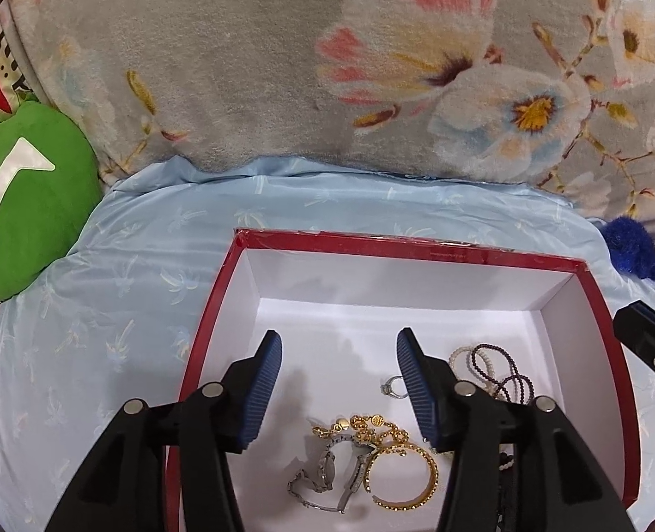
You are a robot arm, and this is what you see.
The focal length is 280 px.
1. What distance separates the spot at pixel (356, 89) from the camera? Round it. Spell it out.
twenty-six centimetres
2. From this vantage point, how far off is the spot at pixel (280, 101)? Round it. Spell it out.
twenty-eight centimetres
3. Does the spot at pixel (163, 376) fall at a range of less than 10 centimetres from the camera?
no
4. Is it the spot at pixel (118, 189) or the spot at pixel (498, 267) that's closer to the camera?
the spot at pixel (498, 267)
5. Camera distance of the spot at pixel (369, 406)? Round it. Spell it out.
twenty-one centimetres
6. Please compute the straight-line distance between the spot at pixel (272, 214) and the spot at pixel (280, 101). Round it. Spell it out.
thirteen centimetres
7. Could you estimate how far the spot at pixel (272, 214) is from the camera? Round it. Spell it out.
thirty-three centimetres
